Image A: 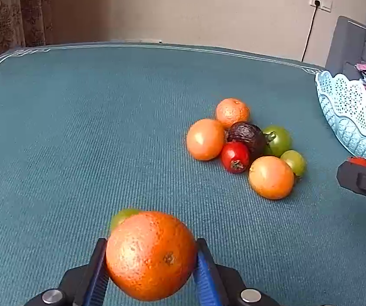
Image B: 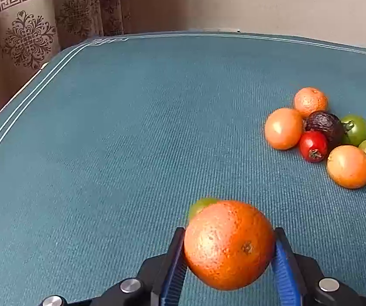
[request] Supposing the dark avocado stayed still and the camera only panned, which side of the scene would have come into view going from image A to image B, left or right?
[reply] left
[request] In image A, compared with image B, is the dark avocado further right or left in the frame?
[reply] left
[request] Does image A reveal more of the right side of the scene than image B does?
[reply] yes
